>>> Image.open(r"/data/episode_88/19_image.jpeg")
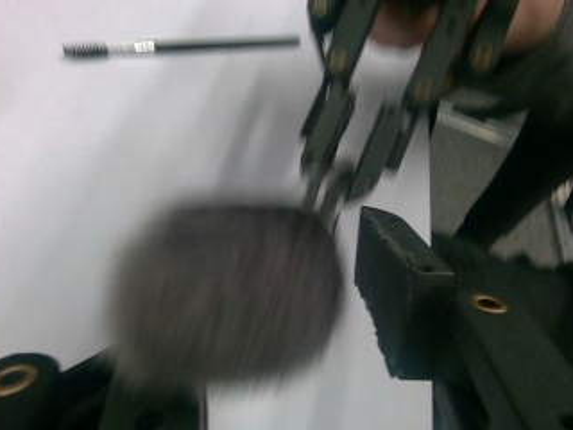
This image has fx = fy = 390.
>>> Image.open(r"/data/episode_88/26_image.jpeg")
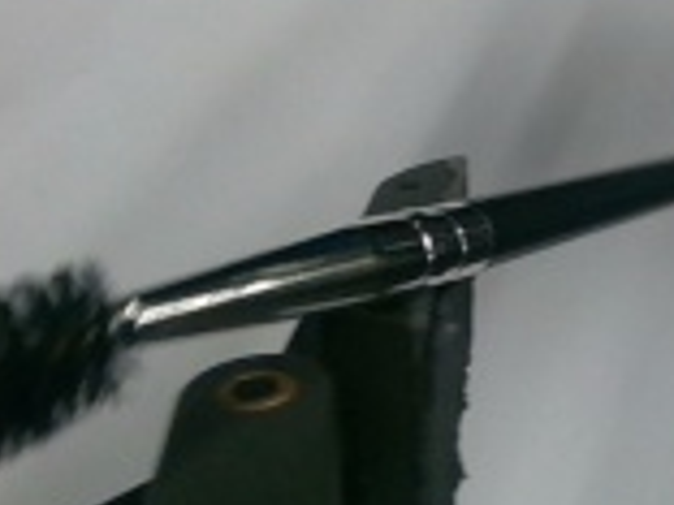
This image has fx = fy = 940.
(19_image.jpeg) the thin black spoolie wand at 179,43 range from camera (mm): 274
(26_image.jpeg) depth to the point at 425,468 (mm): 81
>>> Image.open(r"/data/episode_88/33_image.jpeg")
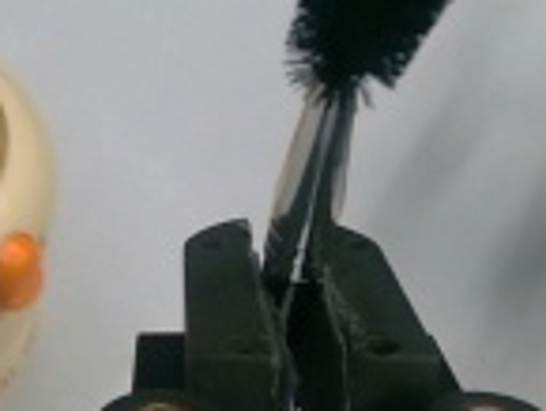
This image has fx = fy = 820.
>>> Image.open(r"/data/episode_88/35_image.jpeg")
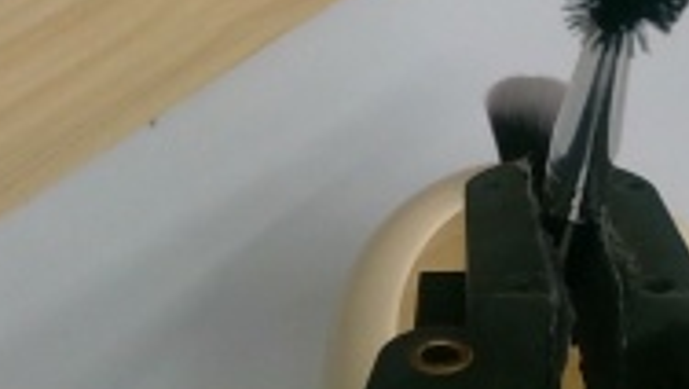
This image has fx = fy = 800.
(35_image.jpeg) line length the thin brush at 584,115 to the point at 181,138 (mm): 222
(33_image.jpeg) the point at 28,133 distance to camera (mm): 210
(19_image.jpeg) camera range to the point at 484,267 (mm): 344
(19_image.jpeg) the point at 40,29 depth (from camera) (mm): 247
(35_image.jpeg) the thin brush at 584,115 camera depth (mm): 93
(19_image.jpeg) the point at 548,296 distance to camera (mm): 342
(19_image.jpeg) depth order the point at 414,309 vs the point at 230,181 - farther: point at 230,181
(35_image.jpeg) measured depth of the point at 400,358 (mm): 74
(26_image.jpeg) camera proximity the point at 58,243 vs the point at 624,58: point at 58,243
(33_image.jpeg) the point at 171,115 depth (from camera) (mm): 360
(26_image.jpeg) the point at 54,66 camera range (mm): 249
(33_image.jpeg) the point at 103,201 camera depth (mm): 323
